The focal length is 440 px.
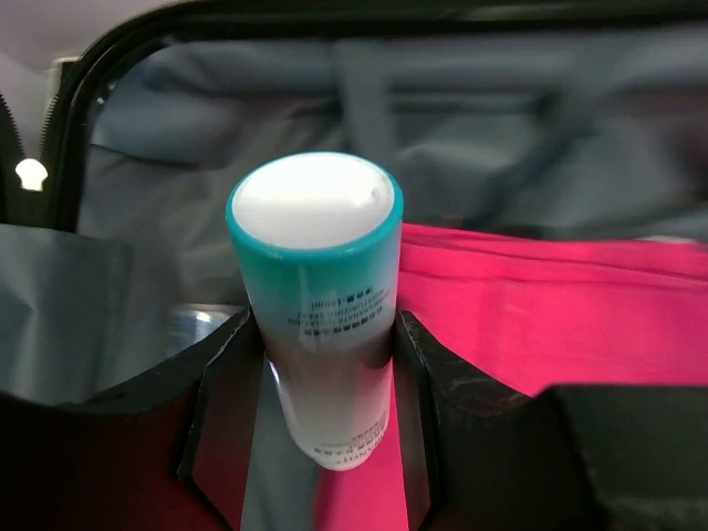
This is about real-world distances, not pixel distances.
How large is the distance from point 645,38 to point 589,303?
0.384 feet

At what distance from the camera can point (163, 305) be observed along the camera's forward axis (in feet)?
0.950

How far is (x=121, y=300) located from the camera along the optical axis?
0.878 ft

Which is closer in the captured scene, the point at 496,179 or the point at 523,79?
the point at 523,79

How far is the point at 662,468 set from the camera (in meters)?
0.030

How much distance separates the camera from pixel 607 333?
0.666 feet

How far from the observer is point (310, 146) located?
26.6 centimetres

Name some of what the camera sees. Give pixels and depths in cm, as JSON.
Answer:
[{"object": "bottle", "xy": [315, 278], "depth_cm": 9.5}]

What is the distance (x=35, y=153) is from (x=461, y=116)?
23.0 centimetres

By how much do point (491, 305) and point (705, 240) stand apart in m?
0.112

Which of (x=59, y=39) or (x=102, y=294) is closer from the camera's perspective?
(x=102, y=294)

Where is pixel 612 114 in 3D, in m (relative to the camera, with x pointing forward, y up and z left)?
(0.222, 0.080, -0.138)

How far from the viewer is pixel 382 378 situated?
0.462 feet

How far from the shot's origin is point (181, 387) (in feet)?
0.265

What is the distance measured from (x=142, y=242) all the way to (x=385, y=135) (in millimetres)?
170

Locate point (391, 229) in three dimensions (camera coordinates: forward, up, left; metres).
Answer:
(0.097, 0.009, -0.010)

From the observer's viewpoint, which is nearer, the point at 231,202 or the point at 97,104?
the point at 231,202

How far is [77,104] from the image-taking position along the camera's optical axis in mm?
229
